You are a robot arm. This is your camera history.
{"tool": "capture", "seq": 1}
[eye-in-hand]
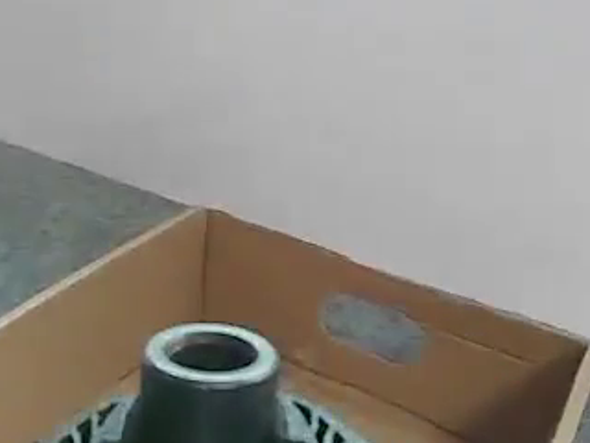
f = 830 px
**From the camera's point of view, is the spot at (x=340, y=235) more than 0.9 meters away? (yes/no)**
no

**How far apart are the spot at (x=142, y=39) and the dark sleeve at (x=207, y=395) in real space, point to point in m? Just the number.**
0.406

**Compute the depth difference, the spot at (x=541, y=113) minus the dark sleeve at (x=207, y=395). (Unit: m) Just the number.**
0.295

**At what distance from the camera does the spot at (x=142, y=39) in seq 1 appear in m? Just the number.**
0.484

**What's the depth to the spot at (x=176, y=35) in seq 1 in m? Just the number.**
0.474

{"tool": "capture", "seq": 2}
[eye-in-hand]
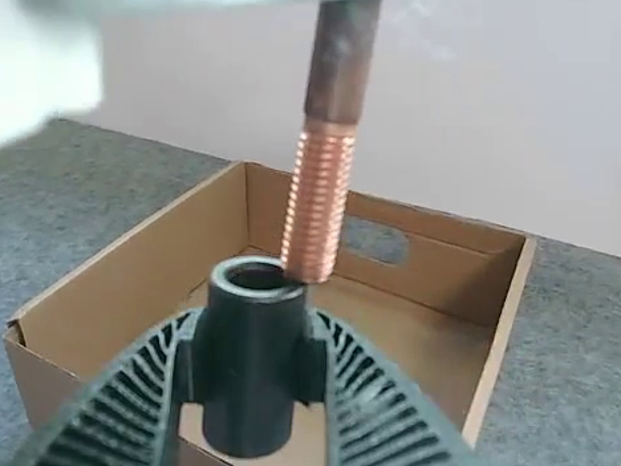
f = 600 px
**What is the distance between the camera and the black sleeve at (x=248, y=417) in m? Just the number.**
0.115

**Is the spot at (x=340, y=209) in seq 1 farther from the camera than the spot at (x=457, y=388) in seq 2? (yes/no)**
yes

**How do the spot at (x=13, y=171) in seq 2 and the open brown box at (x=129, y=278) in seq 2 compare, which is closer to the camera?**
open brown box at (x=129, y=278) in seq 2

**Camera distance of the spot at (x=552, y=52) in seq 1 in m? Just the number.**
0.389

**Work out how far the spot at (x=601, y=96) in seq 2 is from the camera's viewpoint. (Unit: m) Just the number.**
0.366

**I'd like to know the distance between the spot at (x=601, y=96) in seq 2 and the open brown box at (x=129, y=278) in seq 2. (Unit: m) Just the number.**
0.294

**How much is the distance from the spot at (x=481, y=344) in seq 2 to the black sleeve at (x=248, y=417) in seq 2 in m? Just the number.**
0.244

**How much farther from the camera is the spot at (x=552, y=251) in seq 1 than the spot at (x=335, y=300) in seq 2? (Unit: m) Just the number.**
0.058

